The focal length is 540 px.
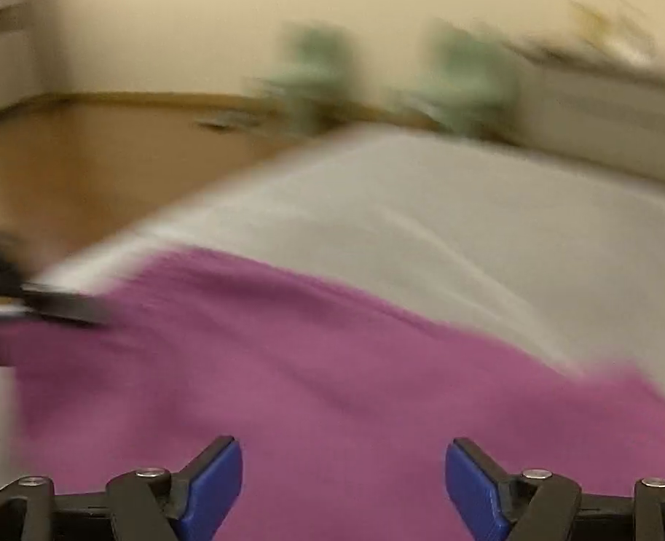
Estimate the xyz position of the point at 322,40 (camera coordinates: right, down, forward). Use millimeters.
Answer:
(-46, -980, 2187)

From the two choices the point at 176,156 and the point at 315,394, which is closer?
the point at 315,394

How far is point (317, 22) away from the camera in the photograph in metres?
2.228

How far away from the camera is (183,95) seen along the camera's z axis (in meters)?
3.072

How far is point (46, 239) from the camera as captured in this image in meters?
1.745

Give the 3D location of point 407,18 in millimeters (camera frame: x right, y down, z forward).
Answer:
(278, -969, 1929)

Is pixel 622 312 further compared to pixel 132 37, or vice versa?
pixel 132 37

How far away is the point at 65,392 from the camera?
26.4 cm

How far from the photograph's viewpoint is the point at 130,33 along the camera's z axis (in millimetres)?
3206

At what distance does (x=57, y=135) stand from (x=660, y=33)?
10.789 ft

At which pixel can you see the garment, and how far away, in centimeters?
(333, 377), 27.8 centimeters

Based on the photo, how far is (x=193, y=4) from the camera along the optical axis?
105.94 inches

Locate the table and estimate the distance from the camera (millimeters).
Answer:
(588, 246), 378 millimeters

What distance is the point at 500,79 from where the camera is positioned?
1650 millimetres

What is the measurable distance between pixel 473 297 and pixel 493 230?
0.097 metres

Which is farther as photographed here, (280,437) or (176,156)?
(176,156)

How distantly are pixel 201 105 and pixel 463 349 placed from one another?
2.989 meters

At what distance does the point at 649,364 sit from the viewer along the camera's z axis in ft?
0.863

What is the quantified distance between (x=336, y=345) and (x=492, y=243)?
0.526 feet
